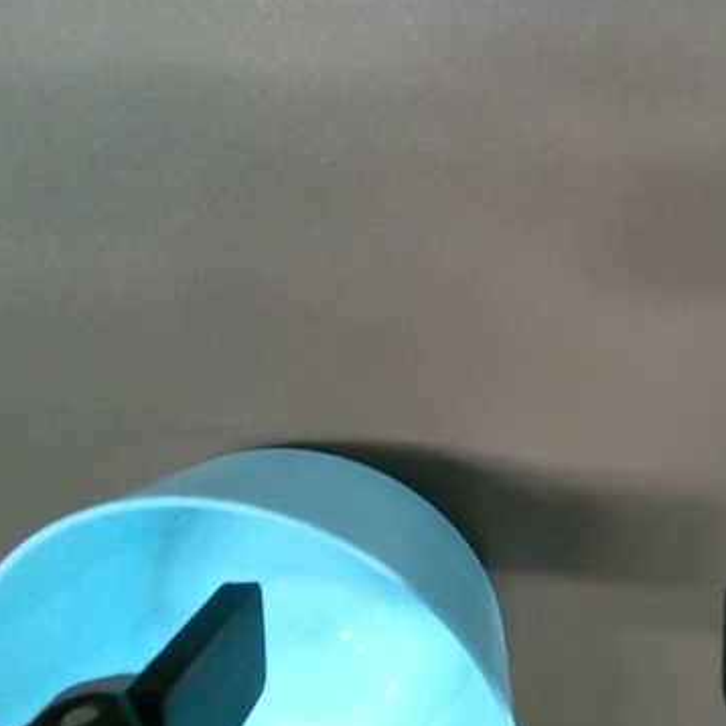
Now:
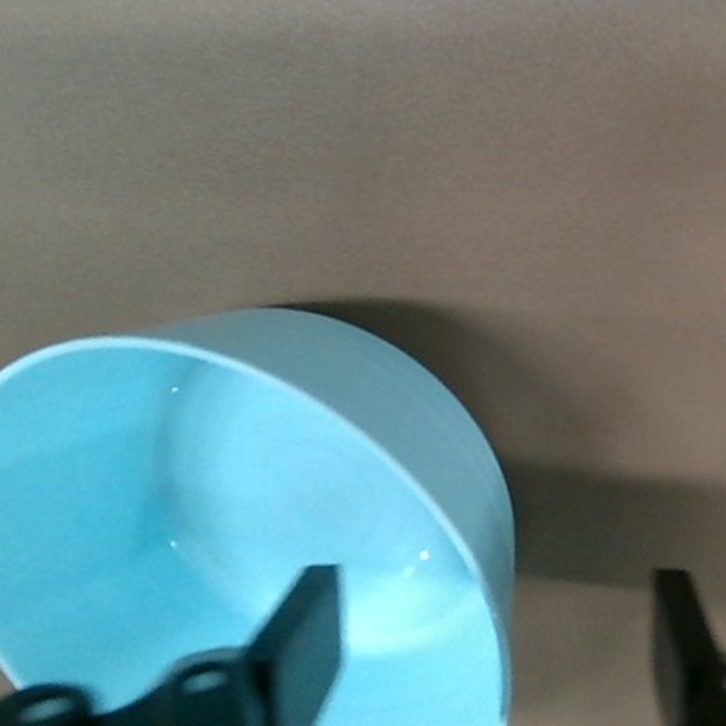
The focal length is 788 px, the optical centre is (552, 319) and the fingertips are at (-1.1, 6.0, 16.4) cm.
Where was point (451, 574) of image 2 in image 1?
[445, 674]
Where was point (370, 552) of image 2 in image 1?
[365, 665]
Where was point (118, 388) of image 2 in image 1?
[114, 551]
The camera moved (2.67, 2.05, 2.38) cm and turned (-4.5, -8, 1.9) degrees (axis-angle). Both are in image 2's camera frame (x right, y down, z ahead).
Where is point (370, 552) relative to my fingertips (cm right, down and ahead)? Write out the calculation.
Match in image 1: (365, 665)
Lens distortion: small
Without the rotation = (365, 665) rotated by (4.5, 8, -1.9) degrees = (492, 591)
Parallax in x = 492 - 370 = 122 px
Pixels from centre = 492 - 552 = -60 px
Depth = (focal length · move right - pixels from centre · move ahead) / parallax = (788 · 2.67 - (-60) · 2.38) / 122 = (2103.96 - (-142.8)) / 122 = 2246.76 / 122 = 18.4 cm
Right of the camera = (x - centre x) · depth / focal length = (370 - 552) · 18.4 / 788 = -4.2 cm
Down from the camera = (y - centre y) · depth / focal length = (552 - 319) · 18.4 / 788 = 5.4 cm
From the fingertips = (right, down, depth) - fingertips = (-4.2, 5.4, 18.4) - (-1.1, 6.0, 16.4) = (-3.1, -0.6, 2.0) cm
Between the fingers? no
